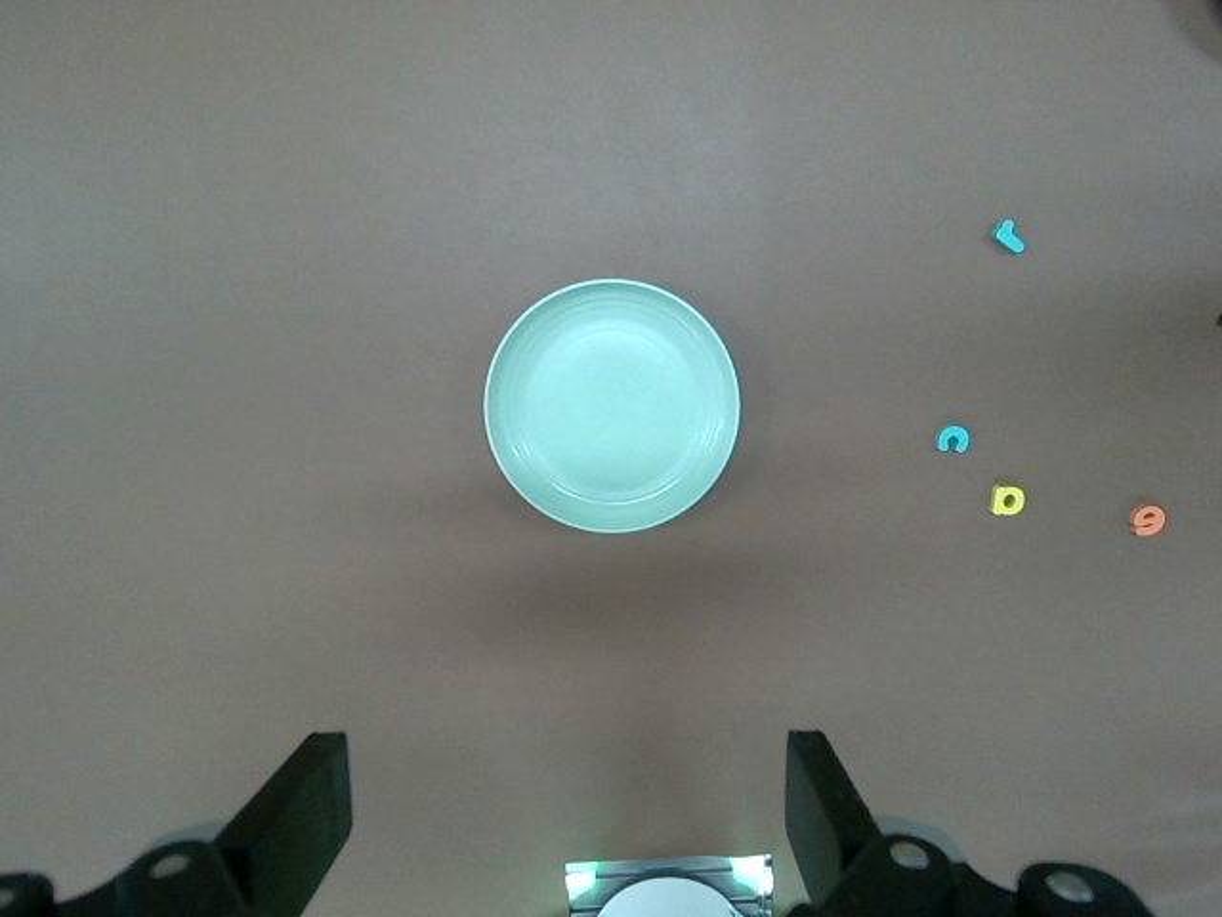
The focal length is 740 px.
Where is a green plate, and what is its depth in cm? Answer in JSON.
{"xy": [613, 383], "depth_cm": 58.2}
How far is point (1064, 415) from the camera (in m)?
0.595
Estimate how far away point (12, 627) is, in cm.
63.3
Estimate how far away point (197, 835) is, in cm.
67.8
